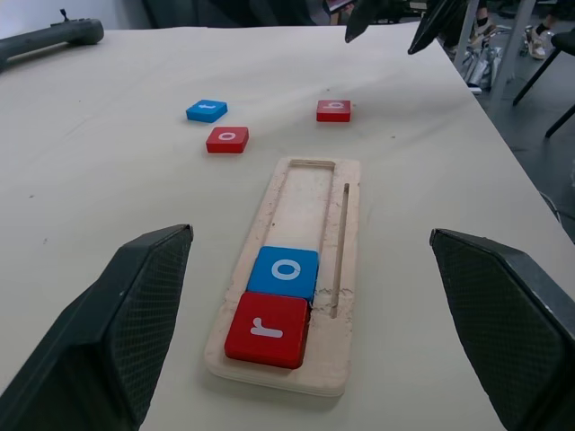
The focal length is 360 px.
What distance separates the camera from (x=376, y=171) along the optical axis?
0.263m

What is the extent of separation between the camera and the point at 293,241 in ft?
0.660

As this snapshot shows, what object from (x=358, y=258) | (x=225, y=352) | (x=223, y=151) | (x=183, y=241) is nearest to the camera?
(x=183, y=241)

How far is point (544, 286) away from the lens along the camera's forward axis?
0.216 ft

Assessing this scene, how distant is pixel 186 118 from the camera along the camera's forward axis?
1.178ft

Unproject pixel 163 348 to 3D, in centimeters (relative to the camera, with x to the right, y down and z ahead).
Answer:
(-2.8, 2.9, 7.9)

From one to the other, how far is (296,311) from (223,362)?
37 millimetres

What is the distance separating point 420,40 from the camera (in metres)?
0.329

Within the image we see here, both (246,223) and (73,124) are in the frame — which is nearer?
(246,223)

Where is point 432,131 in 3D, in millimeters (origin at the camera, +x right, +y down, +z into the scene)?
(130, -78, 313)

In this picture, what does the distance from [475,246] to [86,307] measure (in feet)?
0.265

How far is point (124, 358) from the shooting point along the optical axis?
0.061 meters

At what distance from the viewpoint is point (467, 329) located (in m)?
0.084

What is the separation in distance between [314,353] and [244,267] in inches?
2.37

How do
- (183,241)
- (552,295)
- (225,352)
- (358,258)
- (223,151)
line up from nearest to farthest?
(552,295) → (183,241) → (225,352) → (358,258) → (223,151)

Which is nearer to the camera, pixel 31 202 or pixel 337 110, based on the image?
pixel 31 202

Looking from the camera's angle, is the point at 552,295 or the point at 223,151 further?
the point at 223,151

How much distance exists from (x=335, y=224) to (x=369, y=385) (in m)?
0.094

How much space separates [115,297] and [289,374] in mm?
97

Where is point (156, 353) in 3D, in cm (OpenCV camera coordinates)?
(-2.8, 2.9, 7.5)

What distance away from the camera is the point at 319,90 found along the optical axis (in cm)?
40.6

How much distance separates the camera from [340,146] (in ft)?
0.970
